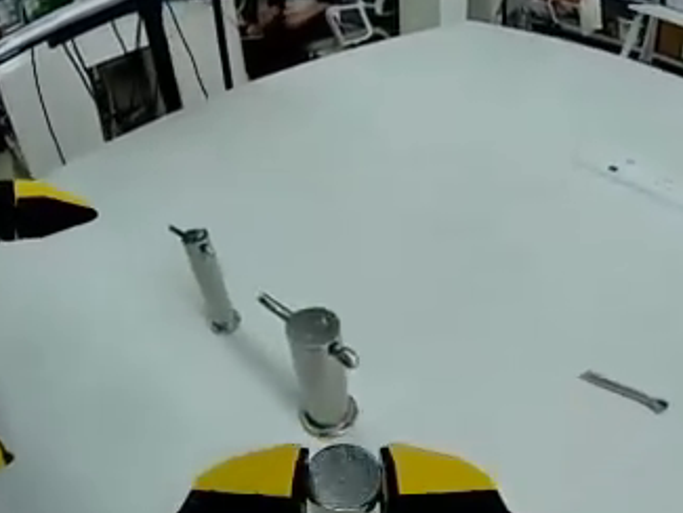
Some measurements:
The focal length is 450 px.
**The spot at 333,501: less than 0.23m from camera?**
yep

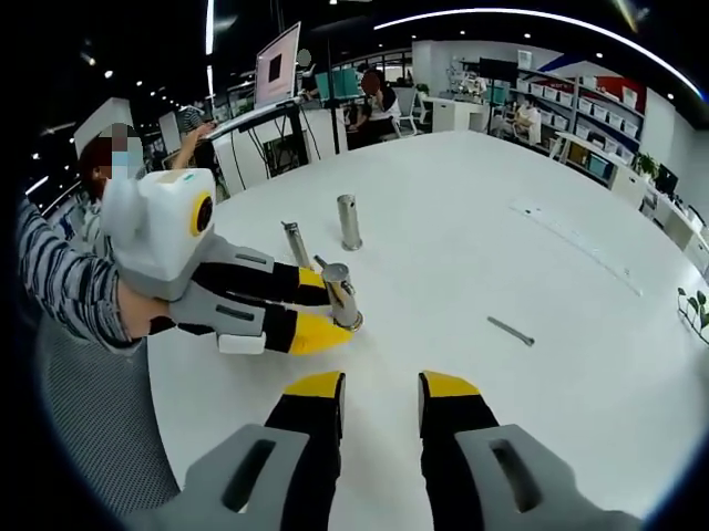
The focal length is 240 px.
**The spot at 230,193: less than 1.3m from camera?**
nope

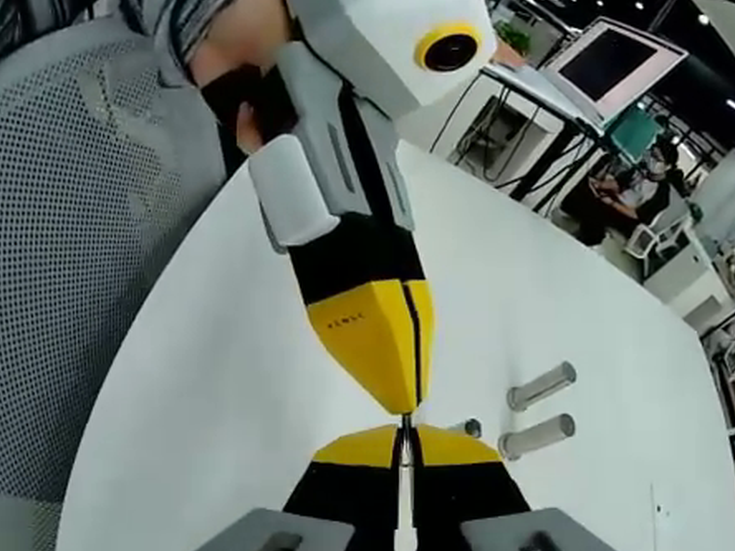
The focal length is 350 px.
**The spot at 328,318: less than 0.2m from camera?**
yep

